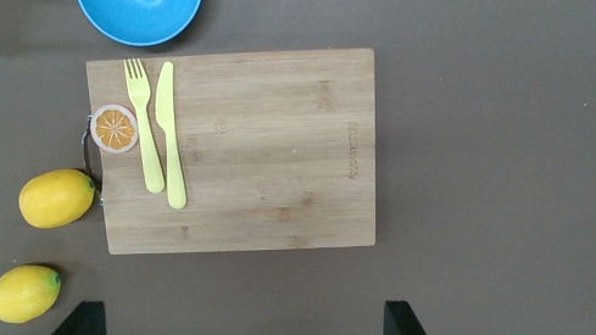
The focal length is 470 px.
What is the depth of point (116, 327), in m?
0.617
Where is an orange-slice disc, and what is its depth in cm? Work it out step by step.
Position in the image: (113, 124)
Edges: (90, 129), (137, 129)
Span in the image = 137 - 90 = 47 px
Physical span ~ 5.5 cm
Distance from the camera = focal length * physical span / span in the image = 470 * 5.5 / 47 = 55.0 cm
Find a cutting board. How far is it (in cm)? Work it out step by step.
Position in the image: (276, 127)
Edges: (101, 156), (374, 147)
Span in the image = sqrt((374 - 101)**2 + (156 - 147)**2) = 273 px
Physical span ~ 32.3 cm
Distance from the camera = focal length * physical span / span in the image = 470 * 32.3 / 273 = 55.6 cm
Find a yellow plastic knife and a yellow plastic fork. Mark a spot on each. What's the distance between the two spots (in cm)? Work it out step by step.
Yellow plastic knife: at (165, 91), depth ~ 54.1 cm
Yellow plastic fork: at (138, 84), depth ~ 53.8 cm
Gap in the image plane ~ 3.1 cm
Depth gap = 54.1 - 53.8 = 0.3 cm
Straight-line distance = sqrt(gap in the image plane**2 + depth gap**2) = sqrt(3.1**2 + 0.3**2) = 3.1 cm
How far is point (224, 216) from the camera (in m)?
0.573
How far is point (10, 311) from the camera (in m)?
0.549
